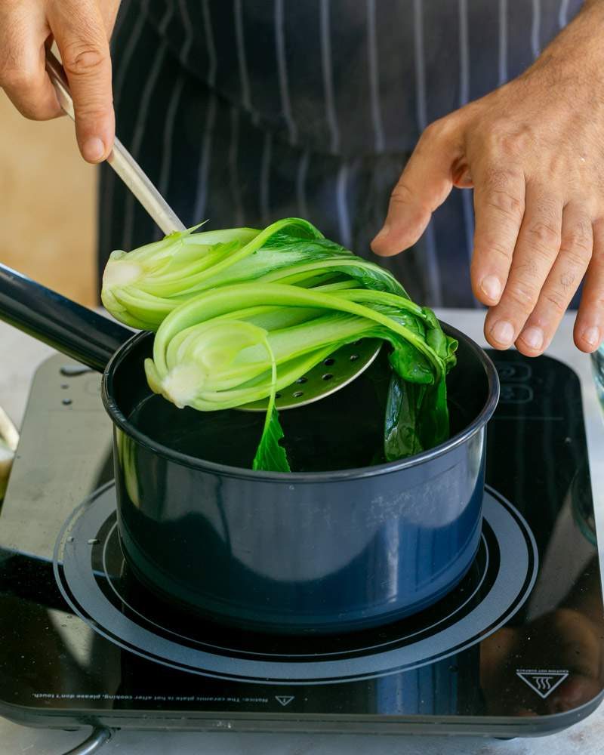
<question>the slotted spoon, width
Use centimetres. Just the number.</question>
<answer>8.9</answer>
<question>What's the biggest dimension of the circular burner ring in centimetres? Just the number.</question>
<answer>19.8</answer>
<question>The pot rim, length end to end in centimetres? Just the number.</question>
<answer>15.2</answer>
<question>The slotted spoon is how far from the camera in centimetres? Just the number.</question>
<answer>72.8</answer>
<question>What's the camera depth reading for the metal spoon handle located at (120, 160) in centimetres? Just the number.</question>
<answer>73.7</answer>
